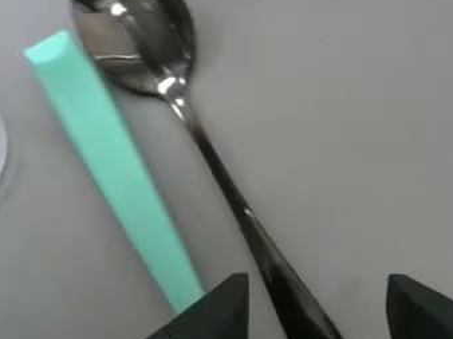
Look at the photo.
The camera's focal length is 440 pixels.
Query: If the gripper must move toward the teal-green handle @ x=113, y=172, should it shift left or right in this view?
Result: Left
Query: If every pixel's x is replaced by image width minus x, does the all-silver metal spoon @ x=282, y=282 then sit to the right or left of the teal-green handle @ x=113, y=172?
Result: Left
